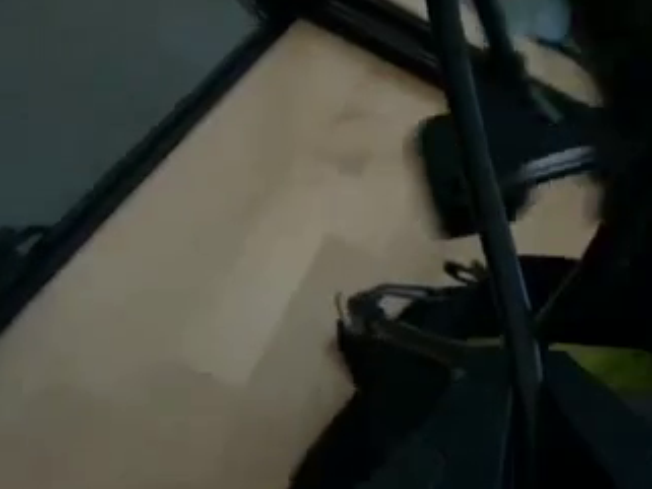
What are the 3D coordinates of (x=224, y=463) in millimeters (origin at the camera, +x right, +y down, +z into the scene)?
(-50, 112, 350)

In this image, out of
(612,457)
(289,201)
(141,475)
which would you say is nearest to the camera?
(612,457)

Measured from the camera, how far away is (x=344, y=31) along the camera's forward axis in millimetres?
616

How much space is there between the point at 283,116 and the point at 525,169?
0.319m

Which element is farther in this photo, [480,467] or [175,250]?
[175,250]

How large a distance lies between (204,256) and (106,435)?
123mm

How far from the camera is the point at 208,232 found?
1.444ft

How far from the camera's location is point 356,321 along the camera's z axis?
1.383 ft

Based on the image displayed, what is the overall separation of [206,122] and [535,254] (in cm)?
26.6

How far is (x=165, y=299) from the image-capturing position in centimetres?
40.2

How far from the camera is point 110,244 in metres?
0.418

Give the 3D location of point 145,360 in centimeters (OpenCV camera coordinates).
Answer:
(-9.4, 6.2, 37.6)

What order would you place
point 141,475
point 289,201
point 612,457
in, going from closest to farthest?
point 612,457
point 141,475
point 289,201

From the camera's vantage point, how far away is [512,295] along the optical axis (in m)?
0.096

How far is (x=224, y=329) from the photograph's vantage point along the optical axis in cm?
39.8

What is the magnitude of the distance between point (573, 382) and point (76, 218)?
38.1 centimetres

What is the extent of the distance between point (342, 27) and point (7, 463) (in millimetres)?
443

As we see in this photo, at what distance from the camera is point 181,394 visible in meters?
0.368

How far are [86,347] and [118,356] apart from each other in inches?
0.64

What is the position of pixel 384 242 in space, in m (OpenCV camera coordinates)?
(0.043, -0.001, 0.472)

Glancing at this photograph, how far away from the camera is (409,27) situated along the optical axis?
0.631 meters

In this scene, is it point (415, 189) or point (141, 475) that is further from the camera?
point (415, 189)
